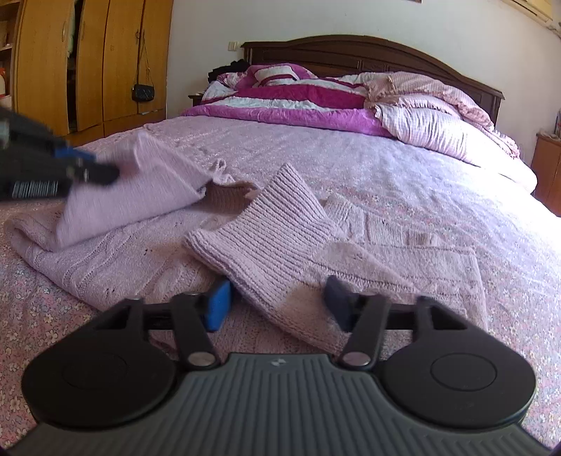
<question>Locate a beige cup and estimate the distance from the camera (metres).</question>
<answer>I can't find the beige cup in this picture.</answer>
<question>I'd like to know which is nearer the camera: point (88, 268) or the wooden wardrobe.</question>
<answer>Point (88, 268) sits closer.</answer>
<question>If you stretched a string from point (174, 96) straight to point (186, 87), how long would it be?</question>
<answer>Close to 0.18 meters.</answer>
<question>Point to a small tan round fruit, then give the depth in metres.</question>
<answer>I can't answer that: there isn't a small tan round fruit in the photo.</answer>
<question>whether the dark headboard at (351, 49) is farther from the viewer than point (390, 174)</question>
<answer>Yep.</answer>
